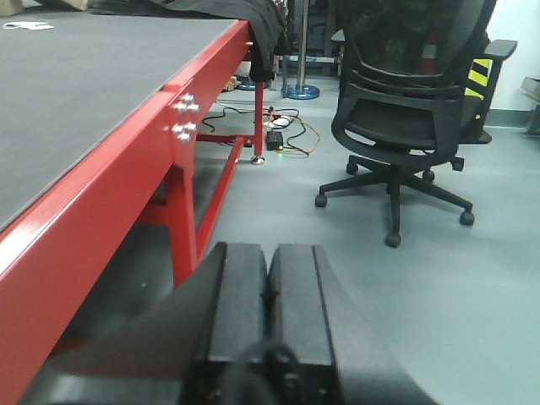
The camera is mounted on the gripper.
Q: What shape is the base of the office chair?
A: The base is star-shaped, with legs spreading out from the centre to casters.
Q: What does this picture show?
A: It shows an indoor workspace with a long red-framed table on the left, a black office chair on the right, cables on the floor behind, and dark gripper fingers at the bottom.
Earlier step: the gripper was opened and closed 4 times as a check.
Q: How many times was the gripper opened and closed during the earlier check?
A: It was opened and closed 4 times.
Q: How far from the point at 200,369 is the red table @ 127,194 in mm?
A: ~447 mm
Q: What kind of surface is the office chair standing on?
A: It is standing on a smooth, grey-green indoor floor.
